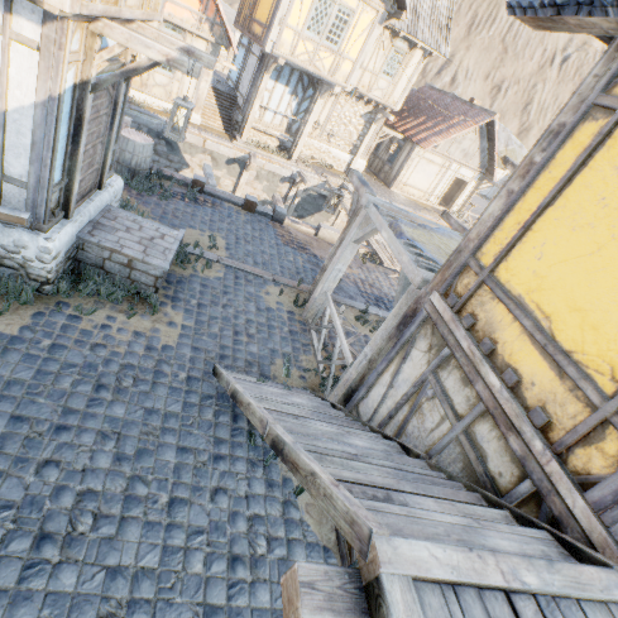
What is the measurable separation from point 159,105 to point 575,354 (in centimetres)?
1862

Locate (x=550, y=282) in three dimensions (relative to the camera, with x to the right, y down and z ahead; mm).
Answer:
(2107, -237, 3779)

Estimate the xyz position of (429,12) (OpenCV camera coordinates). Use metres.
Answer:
(5.74, -14.43, 20.05)

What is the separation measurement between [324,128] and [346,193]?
5294 millimetres

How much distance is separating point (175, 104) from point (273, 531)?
587cm

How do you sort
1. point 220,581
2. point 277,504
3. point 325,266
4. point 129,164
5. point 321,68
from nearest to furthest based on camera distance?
point 220,581 < point 277,504 < point 325,266 < point 129,164 < point 321,68

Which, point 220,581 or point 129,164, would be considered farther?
point 129,164

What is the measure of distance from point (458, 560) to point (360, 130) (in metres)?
23.5

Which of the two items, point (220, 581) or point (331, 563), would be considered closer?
point (220, 581)

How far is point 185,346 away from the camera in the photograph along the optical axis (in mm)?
6744

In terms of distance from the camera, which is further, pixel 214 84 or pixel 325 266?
pixel 214 84

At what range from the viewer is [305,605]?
1753 mm

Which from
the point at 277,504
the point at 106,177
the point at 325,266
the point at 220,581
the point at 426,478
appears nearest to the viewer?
the point at 426,478

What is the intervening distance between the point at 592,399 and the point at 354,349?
6112 mm

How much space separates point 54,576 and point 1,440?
1.62m

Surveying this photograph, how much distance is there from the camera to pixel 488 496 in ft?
11.4

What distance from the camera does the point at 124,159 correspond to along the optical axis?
10162mm

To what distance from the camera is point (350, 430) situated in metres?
4.73

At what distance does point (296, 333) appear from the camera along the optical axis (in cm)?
862

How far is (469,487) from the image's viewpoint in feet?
12.0

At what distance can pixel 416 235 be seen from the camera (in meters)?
6.63

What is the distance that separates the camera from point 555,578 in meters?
2.33

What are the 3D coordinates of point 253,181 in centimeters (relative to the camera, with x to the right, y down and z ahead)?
(-267, -600, 1873)
